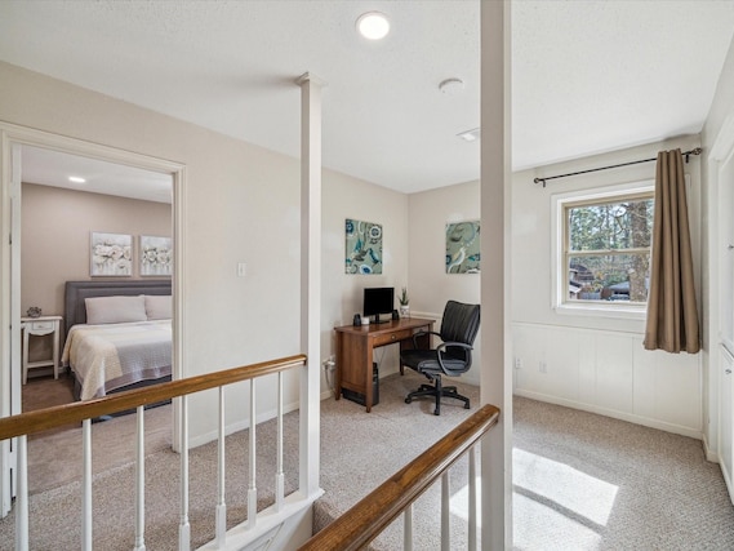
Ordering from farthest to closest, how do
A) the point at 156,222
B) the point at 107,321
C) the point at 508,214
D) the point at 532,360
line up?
the point at 156,222 > the point at 107,321 > the point at 532,360 > the point at 508,214

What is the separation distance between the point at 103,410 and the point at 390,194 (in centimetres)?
364

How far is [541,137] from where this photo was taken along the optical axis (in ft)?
8.92

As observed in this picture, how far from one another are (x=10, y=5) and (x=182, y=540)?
242cm

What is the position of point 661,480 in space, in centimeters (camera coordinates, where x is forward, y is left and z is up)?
(207, -183, -128)

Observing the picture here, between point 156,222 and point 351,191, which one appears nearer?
point 351,191

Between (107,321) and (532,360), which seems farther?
(107,321)

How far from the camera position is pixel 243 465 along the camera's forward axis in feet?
7.49

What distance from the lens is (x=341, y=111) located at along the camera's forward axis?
7.74 ft

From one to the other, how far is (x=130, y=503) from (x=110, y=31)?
248 centimetres

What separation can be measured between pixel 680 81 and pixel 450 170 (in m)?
1.94

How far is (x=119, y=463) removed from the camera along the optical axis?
235 centimetres

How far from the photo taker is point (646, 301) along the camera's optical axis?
9.56ft

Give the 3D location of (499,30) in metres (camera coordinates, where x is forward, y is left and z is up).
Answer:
(1.11, -0.44, 0.81)

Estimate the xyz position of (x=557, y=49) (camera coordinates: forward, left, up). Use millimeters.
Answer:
(1671, -954, 1126)

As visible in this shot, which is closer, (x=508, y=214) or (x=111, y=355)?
(x=508, y=214)

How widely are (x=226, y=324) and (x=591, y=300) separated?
11.0 ft

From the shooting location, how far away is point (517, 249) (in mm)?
3554

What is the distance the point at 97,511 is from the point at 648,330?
3.92m

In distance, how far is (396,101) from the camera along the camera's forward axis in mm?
2199

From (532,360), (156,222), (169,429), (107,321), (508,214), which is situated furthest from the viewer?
(156,222)

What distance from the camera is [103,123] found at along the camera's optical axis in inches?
84.4

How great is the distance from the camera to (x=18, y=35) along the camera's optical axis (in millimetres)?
1630
